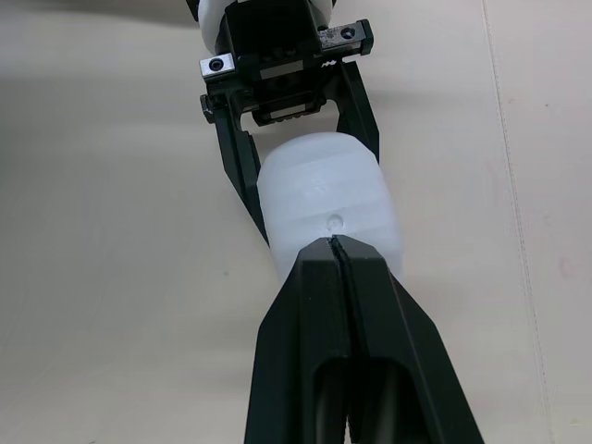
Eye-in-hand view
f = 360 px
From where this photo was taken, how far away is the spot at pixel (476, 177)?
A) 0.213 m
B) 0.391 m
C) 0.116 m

A

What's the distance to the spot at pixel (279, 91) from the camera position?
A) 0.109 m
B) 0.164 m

B

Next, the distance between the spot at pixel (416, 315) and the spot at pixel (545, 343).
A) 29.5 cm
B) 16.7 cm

B

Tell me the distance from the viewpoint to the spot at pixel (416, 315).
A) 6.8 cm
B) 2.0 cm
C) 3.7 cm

A

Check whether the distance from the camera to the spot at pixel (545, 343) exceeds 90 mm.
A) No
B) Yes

B

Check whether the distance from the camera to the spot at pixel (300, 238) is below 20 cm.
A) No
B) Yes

B

